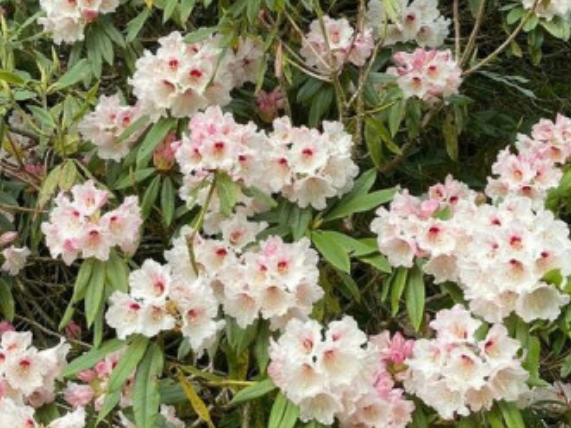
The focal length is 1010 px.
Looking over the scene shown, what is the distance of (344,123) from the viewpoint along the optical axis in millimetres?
1772

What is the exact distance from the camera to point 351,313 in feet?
6.45

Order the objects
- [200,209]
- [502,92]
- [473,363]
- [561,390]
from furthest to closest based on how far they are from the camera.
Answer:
[502,92], [561,390], [200,209], [473,363]

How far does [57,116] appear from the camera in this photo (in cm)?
168

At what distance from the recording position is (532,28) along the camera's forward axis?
1.95m

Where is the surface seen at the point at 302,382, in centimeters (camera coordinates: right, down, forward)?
(2, 21, 131)

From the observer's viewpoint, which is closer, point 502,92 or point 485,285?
point 485,285

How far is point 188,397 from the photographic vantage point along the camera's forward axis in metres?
1.45

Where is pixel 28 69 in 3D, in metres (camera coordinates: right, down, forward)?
(-0.49, -0.27, 1.89)

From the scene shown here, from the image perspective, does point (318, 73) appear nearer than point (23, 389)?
No

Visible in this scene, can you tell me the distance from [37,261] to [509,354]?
1.03 m

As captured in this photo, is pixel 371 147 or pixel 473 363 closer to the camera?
pixel 473 363

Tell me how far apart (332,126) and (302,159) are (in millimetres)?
68

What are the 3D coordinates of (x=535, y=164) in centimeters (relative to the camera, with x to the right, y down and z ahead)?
(39, -8, 161)

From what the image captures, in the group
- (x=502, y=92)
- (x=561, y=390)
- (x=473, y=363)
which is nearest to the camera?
(x=473, y=363)

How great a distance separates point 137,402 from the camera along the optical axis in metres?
1.38

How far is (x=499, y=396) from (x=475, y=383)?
4 centimetres

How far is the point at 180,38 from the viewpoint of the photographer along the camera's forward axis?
1.63 m

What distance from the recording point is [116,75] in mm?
1922

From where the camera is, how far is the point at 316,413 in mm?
1313

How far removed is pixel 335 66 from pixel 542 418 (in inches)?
31.8

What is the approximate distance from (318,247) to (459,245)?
0.69ft

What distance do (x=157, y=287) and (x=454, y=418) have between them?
440 mm
